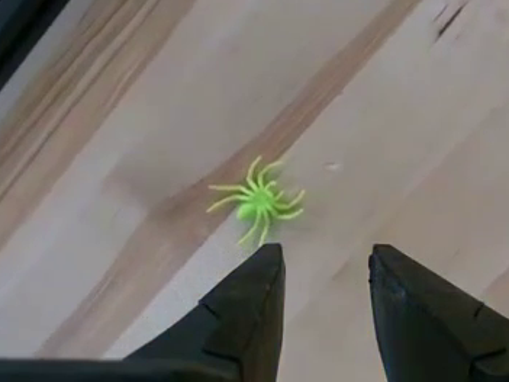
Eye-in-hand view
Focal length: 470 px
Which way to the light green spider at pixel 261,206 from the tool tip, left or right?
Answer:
left
